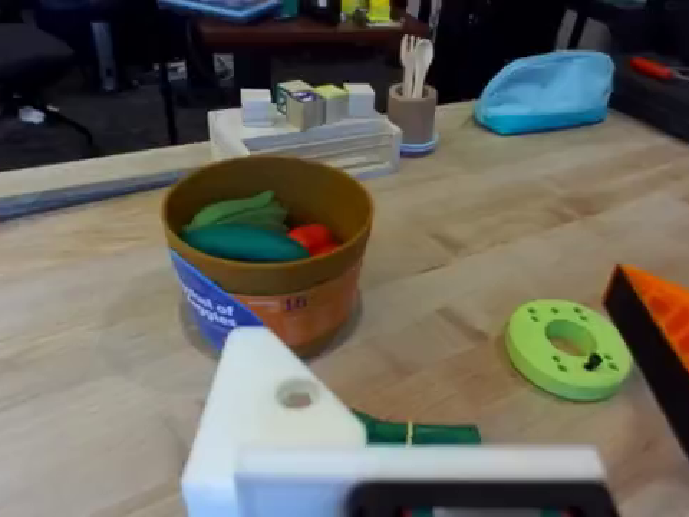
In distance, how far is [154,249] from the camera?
0.46m

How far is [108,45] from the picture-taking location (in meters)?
2.84

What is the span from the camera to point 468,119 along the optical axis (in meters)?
0.74

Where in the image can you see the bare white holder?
(272, 417)

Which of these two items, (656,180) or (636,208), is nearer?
(636,208)

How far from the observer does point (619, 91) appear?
2.648ft

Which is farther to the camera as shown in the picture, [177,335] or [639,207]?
[639,207]

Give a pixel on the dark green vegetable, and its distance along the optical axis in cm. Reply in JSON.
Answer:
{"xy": [408, 430], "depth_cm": 30.1}

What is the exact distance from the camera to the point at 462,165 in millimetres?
632

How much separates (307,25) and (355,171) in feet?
3.55

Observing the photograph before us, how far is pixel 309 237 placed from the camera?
38.1cm

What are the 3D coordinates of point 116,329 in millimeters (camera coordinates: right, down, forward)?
(-164, 51, 383)

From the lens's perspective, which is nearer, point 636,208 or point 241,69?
point 636,208

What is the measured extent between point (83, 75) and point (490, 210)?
10.300ft

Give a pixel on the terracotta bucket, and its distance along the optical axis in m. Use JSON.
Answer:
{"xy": [266, 266], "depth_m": 0.294}

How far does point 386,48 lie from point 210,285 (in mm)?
1363

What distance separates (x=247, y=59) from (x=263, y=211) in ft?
4.07

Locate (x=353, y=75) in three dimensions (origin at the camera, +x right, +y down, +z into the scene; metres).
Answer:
(0.033, -0.624, 1.790)

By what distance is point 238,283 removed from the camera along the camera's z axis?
30.4cm

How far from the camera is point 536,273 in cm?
47.1
